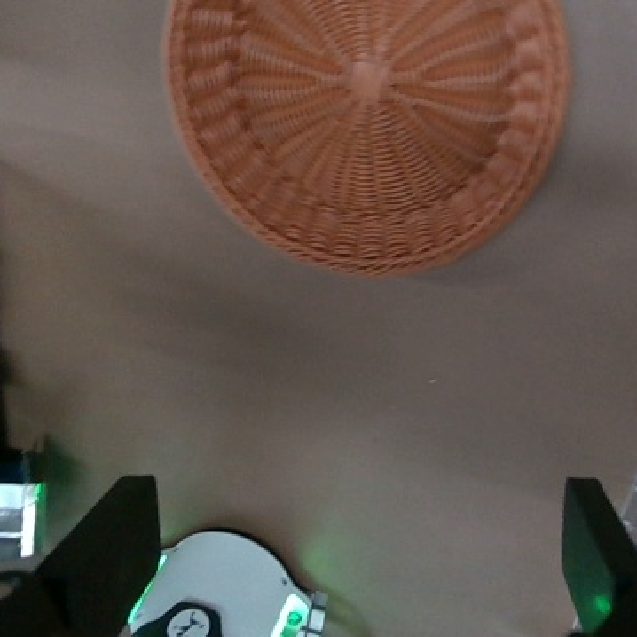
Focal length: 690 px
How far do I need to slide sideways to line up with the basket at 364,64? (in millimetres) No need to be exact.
27 left

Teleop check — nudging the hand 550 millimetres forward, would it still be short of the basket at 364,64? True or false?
false

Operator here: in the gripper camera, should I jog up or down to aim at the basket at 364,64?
up

